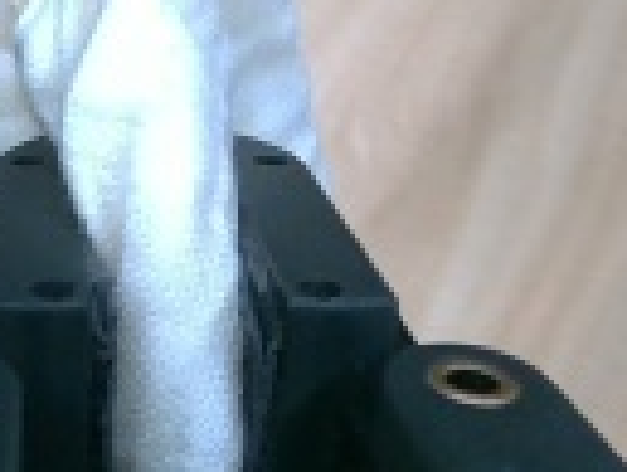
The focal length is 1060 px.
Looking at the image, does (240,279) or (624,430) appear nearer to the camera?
(240,279)

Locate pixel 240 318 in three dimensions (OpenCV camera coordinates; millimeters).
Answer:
(-7, 7, 94)

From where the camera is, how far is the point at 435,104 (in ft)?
1.082

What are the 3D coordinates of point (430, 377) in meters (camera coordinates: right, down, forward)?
(0.008, 0.010, 0.080)

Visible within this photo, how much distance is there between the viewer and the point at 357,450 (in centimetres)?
8.5

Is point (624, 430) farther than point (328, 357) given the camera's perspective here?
Yes

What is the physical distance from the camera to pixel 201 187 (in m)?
0.096

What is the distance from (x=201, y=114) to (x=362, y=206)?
206 mm

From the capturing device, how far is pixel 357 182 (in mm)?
309

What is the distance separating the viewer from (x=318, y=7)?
341mm

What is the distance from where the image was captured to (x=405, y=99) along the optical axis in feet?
1.077

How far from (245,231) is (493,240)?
0.217 metres

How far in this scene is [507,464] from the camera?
0.071 metres

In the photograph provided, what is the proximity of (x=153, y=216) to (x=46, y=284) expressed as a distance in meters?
0.014

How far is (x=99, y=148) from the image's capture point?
0.097m

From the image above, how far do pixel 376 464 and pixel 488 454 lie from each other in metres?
0.011

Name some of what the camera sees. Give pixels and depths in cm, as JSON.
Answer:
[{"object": "white towel", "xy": [153, 143], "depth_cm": 9.6}]
